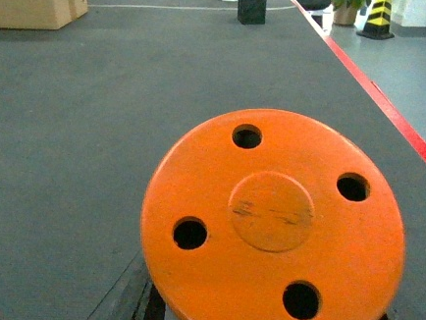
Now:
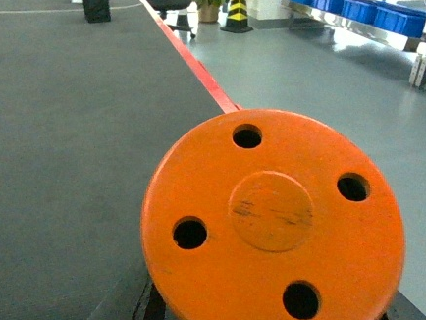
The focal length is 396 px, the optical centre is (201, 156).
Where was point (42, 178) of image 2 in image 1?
hidden
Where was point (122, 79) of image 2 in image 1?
[283, 91]
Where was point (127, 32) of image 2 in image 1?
[282, 37]
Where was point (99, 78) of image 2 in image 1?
[259, 87]
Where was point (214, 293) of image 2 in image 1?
moved
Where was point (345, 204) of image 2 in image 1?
on the gripper
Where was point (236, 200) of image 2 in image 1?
moved
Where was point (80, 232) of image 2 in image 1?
hidden
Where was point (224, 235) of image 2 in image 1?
moved
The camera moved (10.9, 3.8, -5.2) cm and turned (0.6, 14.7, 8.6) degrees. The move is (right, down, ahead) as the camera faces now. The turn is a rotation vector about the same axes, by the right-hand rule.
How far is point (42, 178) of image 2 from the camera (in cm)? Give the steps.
Same point in image 1: hidden, so can't triangulate
Depth by eye: about 50.7 cm
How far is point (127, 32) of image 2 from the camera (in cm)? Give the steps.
Same point in image 1: (282, 37)
Lens distortion: small
Without the rotation = (282, 37) rotated by (-0.6, -14.7, -8.6) degrees = (162, 40)
Parallax in x = 162 - 127 = 35 px
Pixels from centre = 162 - 201 = -39 px
Depth = (focal length * move right - pixels from centre * move ahead) / parallax = (396 * 10.9 - (-39) * (-5.2)) / 35 = (4316.4 - 202.8) / 35 = 4113.6 / 35 = 117.5 cm
